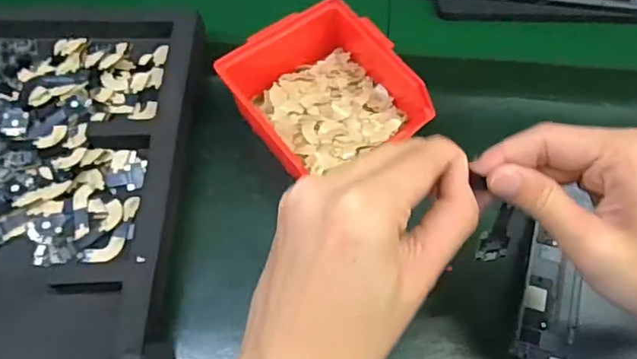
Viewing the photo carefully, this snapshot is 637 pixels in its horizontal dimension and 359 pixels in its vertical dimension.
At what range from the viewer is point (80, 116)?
479 mm

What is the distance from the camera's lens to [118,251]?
42.8cm

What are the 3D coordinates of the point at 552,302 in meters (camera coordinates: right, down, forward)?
(0.172, 0.090, 0.380)

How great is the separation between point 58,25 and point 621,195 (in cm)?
49.6

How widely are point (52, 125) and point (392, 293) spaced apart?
35.8cm

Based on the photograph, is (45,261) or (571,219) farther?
(45,261)

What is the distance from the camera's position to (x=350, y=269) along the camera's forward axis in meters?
0.210

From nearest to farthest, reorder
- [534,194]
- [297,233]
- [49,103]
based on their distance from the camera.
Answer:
[297,233]
[534,194]
[49,103]

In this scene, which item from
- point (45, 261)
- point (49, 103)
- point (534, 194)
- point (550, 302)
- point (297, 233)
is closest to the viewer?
point (297, 233)

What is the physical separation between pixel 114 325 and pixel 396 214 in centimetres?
24.8

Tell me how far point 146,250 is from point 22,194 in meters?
0.118

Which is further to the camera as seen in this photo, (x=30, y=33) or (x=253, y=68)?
(x=30, y=33)

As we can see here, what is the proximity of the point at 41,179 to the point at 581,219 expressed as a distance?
0.397 meters

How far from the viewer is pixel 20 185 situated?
1.503 ft

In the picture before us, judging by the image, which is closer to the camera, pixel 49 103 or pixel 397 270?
pixel 397 270

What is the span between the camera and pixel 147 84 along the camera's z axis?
1.616 ft

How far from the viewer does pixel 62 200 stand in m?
0.452

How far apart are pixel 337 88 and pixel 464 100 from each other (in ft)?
0.367

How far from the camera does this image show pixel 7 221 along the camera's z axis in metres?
0.447

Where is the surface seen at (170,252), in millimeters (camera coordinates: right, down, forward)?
(-105, 53, 432)

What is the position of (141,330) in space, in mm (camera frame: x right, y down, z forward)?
(-111, 97, 384)

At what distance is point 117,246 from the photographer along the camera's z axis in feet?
1.416

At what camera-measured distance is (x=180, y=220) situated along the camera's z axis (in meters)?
0.452
